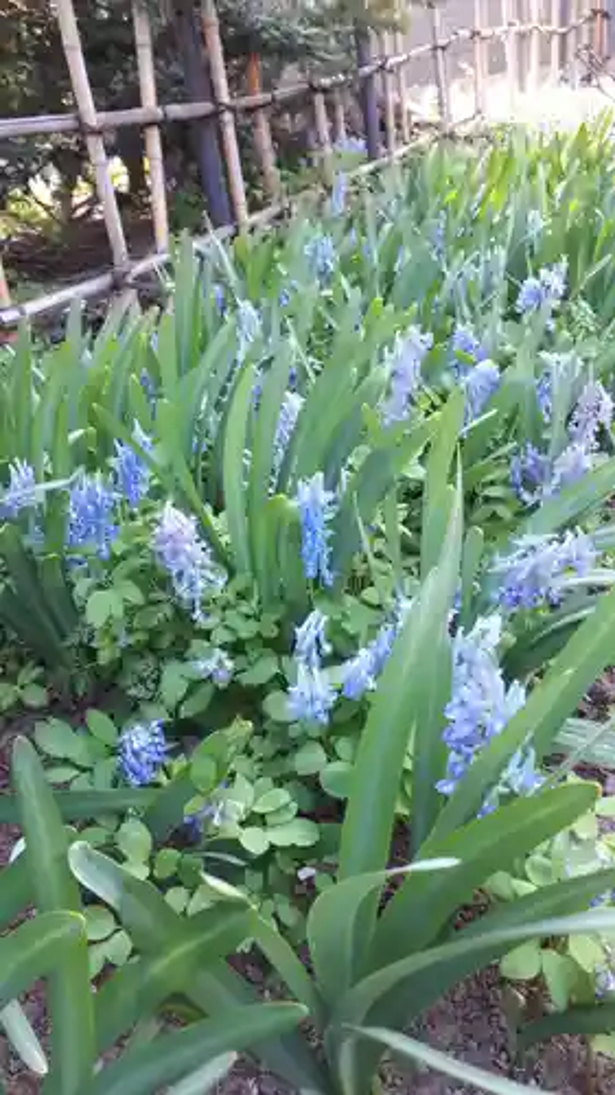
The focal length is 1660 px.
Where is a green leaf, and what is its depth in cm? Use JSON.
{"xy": [397, 721], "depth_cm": 79.9}
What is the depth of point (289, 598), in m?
1.01
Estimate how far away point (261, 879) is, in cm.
89.5
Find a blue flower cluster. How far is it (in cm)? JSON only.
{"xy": [476, 699], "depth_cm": 77.1}
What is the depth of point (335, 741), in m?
0.92
